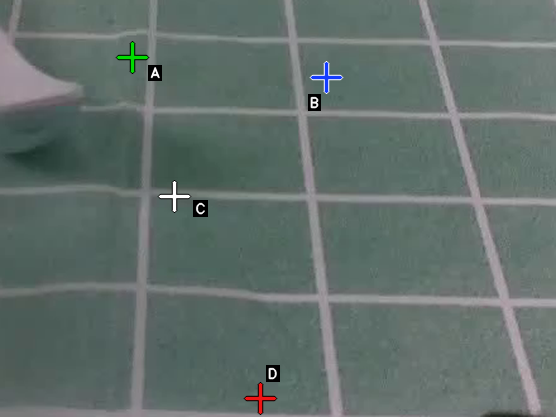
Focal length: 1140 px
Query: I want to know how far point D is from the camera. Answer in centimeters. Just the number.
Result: 27.9
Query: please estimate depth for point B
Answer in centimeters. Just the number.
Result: 37.6
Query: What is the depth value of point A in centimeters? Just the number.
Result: 37.7
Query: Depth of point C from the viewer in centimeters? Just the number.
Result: 32.9
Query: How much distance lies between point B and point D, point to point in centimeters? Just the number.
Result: 13.4
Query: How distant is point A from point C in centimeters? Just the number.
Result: 6.9
